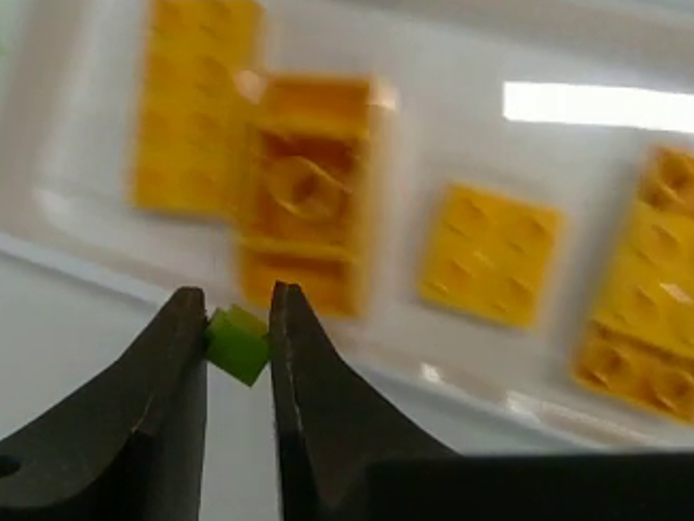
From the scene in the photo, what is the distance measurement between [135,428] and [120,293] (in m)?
0.193

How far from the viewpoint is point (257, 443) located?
0.262 meters

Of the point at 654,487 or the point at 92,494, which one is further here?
the point at 92,494

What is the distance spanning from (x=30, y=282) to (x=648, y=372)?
0.191 meters

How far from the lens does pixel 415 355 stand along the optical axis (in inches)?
9.84

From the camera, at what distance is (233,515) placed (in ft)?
0.862

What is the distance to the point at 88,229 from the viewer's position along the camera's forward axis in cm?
27.2

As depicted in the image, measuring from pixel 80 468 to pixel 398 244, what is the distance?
0.184 meters

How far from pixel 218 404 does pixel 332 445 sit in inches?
7.46

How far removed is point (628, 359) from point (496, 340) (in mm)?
38

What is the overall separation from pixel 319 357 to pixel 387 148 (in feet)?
0.489

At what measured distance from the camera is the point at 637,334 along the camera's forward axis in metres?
0.217

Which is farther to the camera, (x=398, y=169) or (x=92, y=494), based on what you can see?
(x=398, y=169)

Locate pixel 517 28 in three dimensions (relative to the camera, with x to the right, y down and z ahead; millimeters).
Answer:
(48, -65, 238)

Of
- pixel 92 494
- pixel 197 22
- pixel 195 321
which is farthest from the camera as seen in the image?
pixel 197 22

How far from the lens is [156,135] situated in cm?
24.4

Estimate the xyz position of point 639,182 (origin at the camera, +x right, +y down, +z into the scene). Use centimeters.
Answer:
(8.0, -2.2, 23.7)

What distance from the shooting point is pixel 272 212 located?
0.232 meters

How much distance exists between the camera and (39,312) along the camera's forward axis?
0.277 meters

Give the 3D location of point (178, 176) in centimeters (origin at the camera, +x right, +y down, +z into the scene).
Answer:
(-4.9, -2.5, 24.2)

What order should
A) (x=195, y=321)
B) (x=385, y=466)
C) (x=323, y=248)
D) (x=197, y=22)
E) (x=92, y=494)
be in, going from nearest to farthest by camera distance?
(x=385, y=466)
(x=92, y=494)
(x=195, y=321)
(x=323, y=248)
(x=197, y=22)

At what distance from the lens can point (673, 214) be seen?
0.220 m

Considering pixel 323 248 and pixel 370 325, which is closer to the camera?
pixel 323 248
